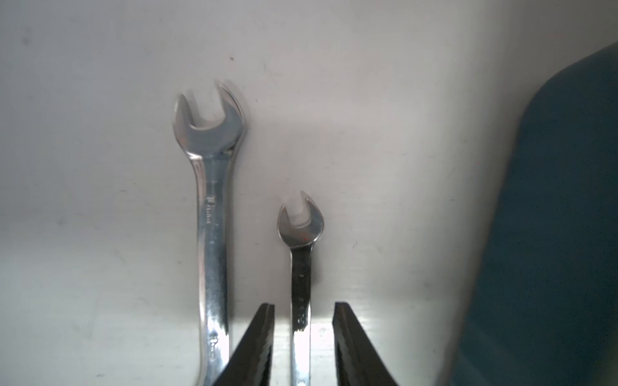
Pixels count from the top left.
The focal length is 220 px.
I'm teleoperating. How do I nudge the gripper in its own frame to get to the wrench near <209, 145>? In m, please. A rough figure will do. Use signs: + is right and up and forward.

-0.05, 0.06, 0.04

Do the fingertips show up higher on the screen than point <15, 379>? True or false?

true

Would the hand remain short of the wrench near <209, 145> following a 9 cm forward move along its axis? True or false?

false

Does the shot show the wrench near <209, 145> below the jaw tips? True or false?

false

